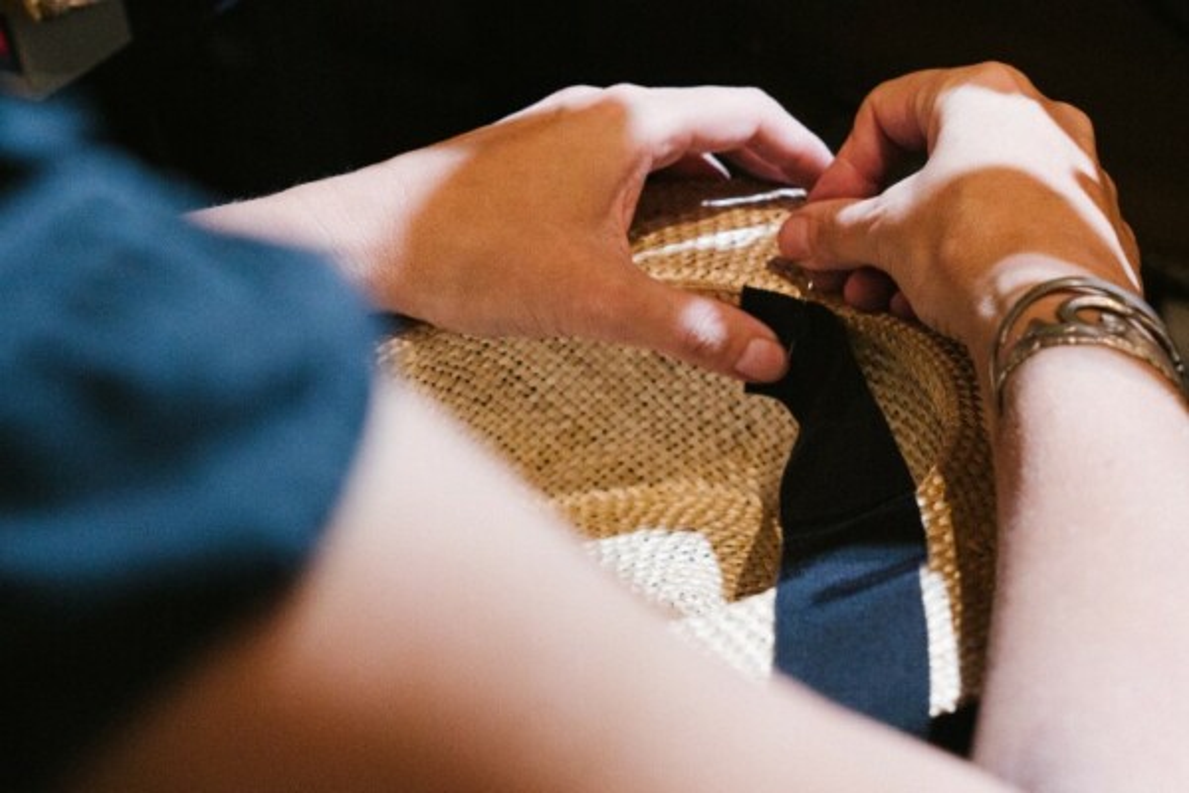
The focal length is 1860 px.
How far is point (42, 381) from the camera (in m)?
0.292
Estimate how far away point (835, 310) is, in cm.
51.9
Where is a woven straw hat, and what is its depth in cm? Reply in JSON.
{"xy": [720, 443], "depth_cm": 54.8}
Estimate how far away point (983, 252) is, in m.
0.476
